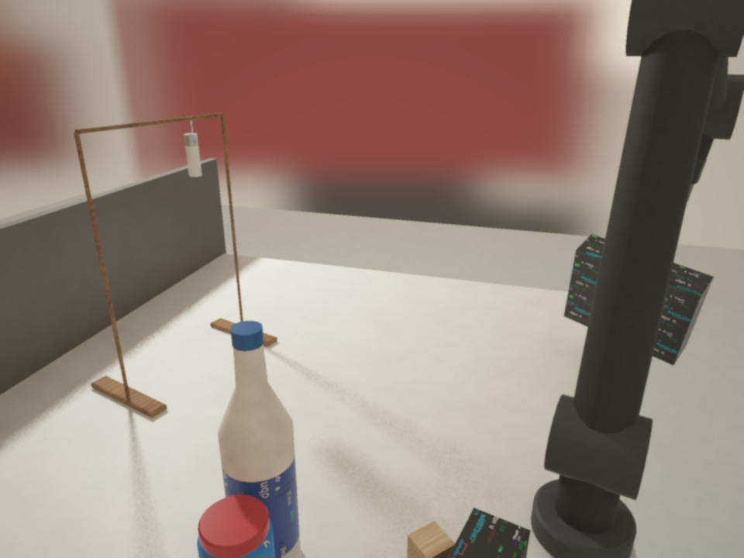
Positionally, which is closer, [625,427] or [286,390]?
[625,427]

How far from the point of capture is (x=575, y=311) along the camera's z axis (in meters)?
1.032

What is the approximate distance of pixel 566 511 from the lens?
63.3cm

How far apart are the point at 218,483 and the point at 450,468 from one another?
1.050 feet

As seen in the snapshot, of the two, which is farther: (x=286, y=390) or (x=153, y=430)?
(x=286, y=390)

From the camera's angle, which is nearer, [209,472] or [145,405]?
[209,472]

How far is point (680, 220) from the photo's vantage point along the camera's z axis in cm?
54.4

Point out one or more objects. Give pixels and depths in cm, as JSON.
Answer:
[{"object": "bottle", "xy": [260, 441], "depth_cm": 52.7}]

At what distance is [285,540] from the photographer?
23.00 inches

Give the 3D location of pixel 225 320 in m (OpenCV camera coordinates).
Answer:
(-0.312, 0.088, 1.165)

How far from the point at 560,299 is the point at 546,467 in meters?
0.747

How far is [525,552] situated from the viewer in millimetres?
585

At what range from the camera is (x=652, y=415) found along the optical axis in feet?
7.879

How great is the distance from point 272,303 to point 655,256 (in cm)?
89.6

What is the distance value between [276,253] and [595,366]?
3.852 meters

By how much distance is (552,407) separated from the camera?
90.6 centimetres

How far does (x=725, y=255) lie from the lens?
14.167 ft

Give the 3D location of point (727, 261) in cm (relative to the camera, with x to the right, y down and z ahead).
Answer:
(271.9, -13.3, 418.9)
